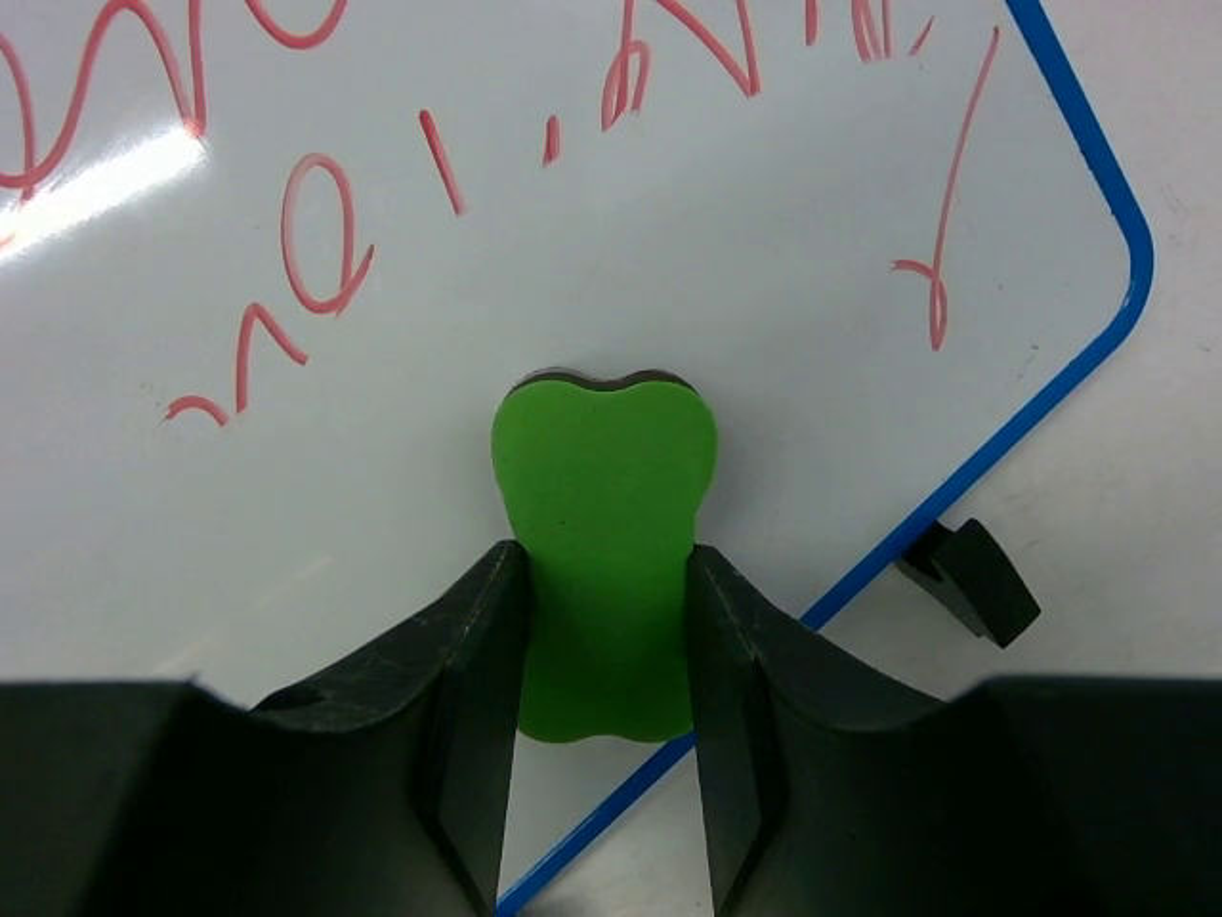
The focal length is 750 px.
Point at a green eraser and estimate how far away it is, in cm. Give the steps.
Location: (604, 497)
Edges: (604, 383), (604, 736)
Apparent size = 736 - 383 = 353 px
Physical size ≈ 7.0 cm
Distance from the camera = focal length × physical size / apparent size = 750 × 7.0 / 353 = 14.9 cm
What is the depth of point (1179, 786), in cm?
3.2
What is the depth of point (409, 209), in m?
0.14
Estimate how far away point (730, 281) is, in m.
0.14
